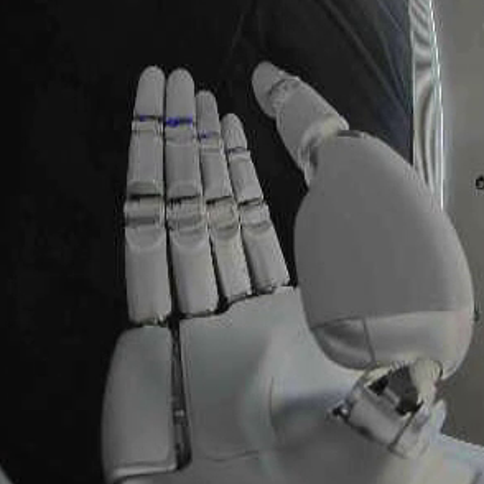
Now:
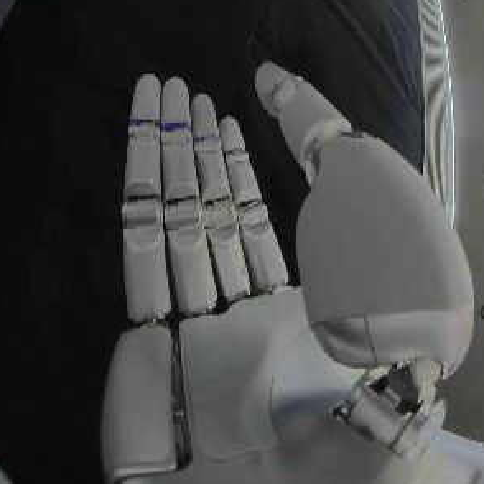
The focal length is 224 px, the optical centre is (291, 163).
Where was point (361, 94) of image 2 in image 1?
[350, 94]
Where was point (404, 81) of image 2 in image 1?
[393, 81]
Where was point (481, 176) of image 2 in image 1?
[470, 178]
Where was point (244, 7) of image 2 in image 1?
[231, 4]
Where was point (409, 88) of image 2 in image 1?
[398, 88]
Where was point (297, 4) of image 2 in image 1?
[285, 2]
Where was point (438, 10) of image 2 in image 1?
[429, 12]
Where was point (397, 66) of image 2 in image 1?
[387, 67]
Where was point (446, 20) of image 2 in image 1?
[437, 22]
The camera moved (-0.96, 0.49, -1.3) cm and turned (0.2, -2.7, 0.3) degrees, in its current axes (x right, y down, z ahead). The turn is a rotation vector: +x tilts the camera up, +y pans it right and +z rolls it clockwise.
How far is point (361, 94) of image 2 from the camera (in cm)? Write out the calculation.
Same point in image 1: (350, 94)
Lens distortion: too large to triangulate
Depth ≈ 91.7 cm
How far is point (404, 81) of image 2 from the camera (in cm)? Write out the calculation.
Same point in image 1: (393, 81)
Lens distortion: too large to triangulate
Depth ≈ 117.4 cm
